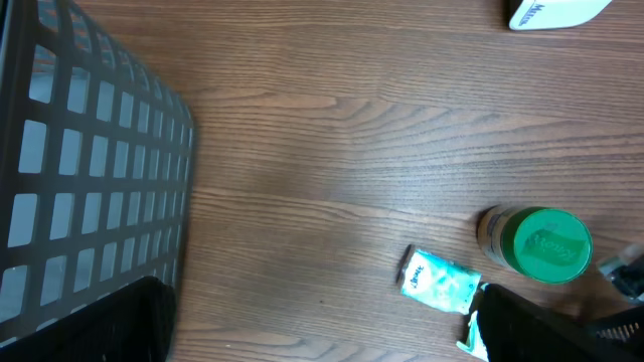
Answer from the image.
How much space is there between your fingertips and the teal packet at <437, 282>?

28 centimeters

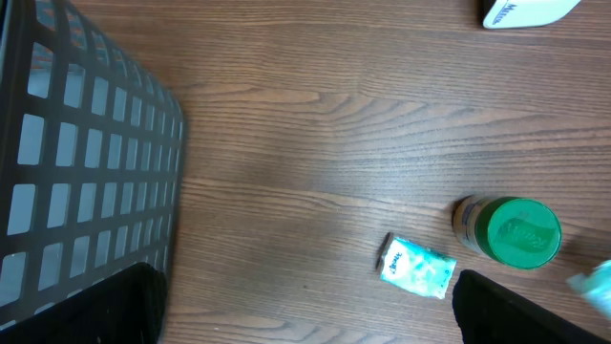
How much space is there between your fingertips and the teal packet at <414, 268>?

28 centimeters

